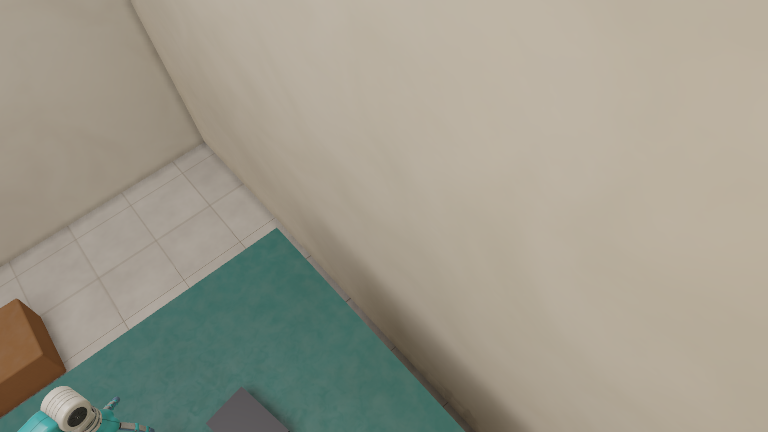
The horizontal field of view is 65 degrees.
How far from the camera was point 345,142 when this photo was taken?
4.661 feet

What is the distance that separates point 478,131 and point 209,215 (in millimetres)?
2227

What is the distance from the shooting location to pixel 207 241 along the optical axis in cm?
280.3

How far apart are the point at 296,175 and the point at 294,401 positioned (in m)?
0.782

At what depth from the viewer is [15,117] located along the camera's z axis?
2.522m

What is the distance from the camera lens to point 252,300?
1.718 m

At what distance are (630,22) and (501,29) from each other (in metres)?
0.187

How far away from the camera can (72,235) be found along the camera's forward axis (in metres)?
2.940

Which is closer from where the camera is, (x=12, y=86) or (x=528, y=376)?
(x=528, y=376)

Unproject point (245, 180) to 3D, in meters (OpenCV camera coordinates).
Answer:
(-0.672, -0.172, 2.899)

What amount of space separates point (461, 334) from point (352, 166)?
528 millimetres

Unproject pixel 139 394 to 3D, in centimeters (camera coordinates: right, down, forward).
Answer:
(-65.0, 47.4, 158.7)

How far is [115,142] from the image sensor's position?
2887mm

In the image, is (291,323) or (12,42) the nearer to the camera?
(291,323)

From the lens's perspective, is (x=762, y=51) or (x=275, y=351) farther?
(x=275, y=351)

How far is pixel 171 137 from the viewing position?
3.074 m

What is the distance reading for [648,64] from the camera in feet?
1.913

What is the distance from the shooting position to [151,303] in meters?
2.633

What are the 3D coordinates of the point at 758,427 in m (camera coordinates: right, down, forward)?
(0.491, 0.278, 0.784)

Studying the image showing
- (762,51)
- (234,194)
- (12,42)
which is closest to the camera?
(762,51)

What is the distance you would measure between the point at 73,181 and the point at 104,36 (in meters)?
0.734

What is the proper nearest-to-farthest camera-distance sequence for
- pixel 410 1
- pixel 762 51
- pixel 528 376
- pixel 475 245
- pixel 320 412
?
pixel 762 51, pixel 410 1, pixel 475 245, pixel 528 376, pixel 320 412

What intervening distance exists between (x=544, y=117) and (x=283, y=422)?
3.513 feet
